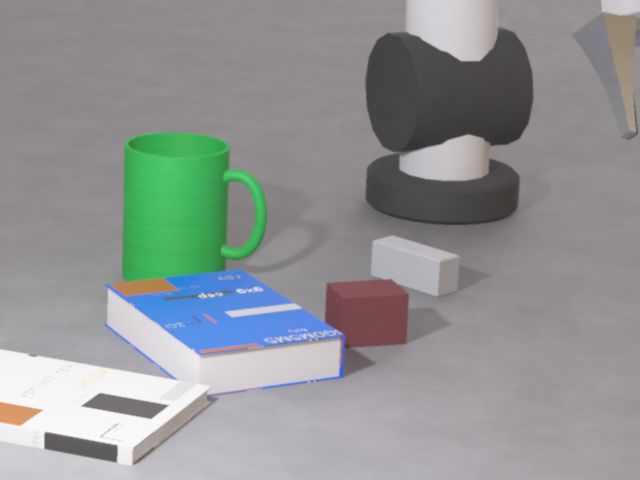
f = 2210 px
How far away from the viewer does the mug at <181, 206> sit?
A) 1.78 m B) 8.55 m C) 5.06 m D) 3.00 m
Answer: A
How far does the point at <430, 71> lie from the point of view of this shot?
A) 1.99 m B) 1.36 m
Answer: A
What is the distance between the camera and the block at <415, 266>?
A) 1.82 m B) 1.02 m
Answer: A
Of the point at <237, 228> and the point at <233, 400>, which is a longer way from the camera?
A) the point at <237, 228> B) the point at <233, 400>
Answer: A
Kindly provide the distance between the mug at <181, 206> and the point at <438, 278>.
A) 0.15 m B) 0.22 m
Answer: B
What is the depth value of the book at <224, 332>?
A) 1.03 m B) 1.60 m C) 2.49 m
Answer: B
